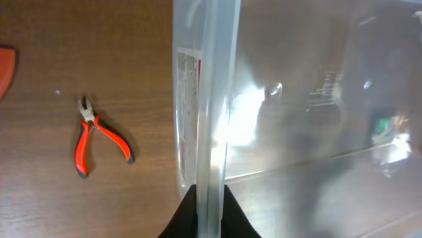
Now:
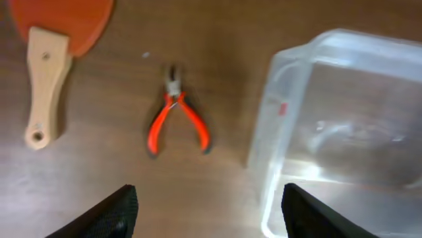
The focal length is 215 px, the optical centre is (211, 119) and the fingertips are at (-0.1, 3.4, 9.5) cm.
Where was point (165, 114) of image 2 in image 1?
[86, 137]
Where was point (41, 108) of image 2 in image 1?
out of view
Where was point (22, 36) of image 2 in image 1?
out of view
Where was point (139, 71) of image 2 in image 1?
[54, 106]
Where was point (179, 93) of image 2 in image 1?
[93, 117]
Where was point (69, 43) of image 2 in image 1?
out of view
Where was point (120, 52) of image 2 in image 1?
[33, 94]
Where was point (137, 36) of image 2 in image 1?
[45, 78]
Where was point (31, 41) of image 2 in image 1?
out of view
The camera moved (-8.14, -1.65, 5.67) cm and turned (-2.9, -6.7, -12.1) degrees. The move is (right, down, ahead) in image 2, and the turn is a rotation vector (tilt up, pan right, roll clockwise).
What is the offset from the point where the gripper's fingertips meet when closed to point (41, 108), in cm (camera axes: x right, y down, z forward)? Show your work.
Same point in image 1: out of view, so can't triangulate
Depth by eye ≈ 22.6 cm
Right of the camera ≈ -18.1 cm
Down from the camera ≈ -1.2 cm
From the fingertips = (right, down, depth) - fingertips = (-18.1, -1.2, 22.6) - (-0.1, 3.4, 9.5) = (-18.0, -4.6, 13.1) cm
Between the fingers? no
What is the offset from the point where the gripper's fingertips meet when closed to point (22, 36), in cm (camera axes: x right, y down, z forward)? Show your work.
Same point in image 1: out of view, so can't triangulate
Depth by eye ≈ 21.1 cm
Right of the camera ≈ -18.9 cm
Down from the camera ≈ -8.3 cm
From the fingertips = (right, down, depth) - fingertips = (-18.9, -8.3, 21.1) - (-0.1, 3.4, 9.5) = (-18.8, -11.7, 11.6) cm
Between the fingers? no
